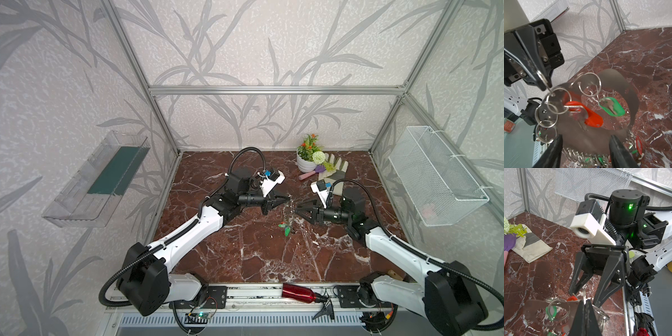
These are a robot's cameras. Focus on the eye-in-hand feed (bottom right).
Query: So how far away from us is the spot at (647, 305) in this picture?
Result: 16.9 in
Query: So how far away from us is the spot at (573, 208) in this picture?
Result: 25.3 in
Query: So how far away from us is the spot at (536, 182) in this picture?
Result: 23.2 in
